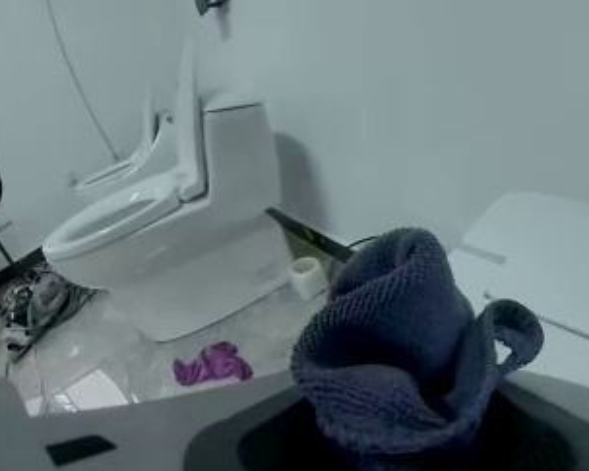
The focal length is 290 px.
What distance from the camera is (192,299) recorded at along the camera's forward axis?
0.967 metres

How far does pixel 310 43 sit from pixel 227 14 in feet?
1.961

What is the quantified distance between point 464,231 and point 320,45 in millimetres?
583

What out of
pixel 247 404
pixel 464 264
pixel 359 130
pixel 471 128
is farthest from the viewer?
pixel 359 130

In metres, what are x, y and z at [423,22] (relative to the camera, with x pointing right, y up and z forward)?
(0.201, 0.389, 0.416)

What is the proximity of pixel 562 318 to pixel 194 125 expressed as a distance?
0.824 meters

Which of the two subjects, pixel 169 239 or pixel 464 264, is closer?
pixel 464 264

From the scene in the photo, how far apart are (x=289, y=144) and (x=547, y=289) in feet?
3.131

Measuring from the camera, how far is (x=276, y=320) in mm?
946

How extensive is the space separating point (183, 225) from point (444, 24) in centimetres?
77.1

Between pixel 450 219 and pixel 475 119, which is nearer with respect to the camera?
pixel 475 119

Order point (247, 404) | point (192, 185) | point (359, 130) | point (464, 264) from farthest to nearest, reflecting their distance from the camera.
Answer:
point (192, 185), point (359, 130), point (464, 264), point (247, 404)

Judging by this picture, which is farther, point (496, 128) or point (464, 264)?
point (496, 128)

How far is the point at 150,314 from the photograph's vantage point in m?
0.941

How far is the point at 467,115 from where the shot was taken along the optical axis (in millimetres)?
422

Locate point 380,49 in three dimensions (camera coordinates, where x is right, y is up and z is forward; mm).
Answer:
(153, 389, 527)

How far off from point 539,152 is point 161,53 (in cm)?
220.8

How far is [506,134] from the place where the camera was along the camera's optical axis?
0.373m

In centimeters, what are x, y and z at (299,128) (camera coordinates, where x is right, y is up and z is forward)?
(0.3, 33.6, 92.3)

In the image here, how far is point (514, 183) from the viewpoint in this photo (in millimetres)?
395

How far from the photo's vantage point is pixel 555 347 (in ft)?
0.420

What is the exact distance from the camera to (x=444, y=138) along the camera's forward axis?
48.7 centimetres

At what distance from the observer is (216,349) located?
34.01 inches
